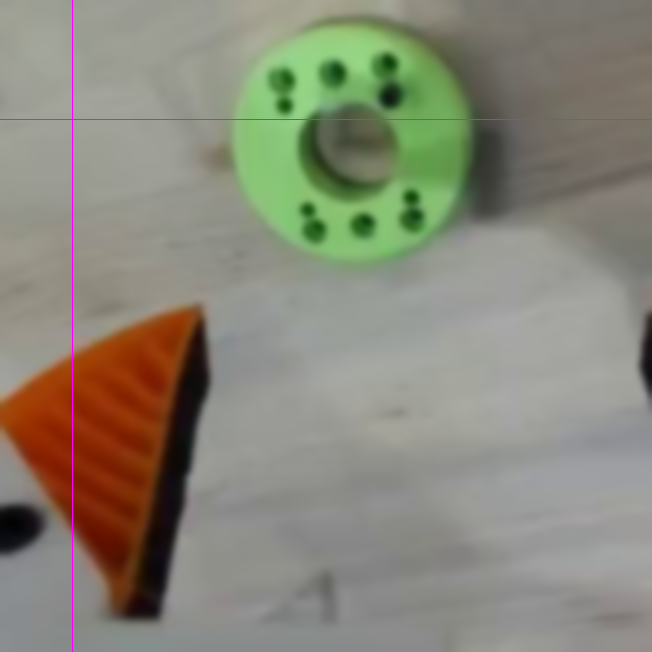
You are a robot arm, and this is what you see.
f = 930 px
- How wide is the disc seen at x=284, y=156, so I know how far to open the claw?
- About 87 millimeters.
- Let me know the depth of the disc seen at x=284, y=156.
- About 344 millimeters.
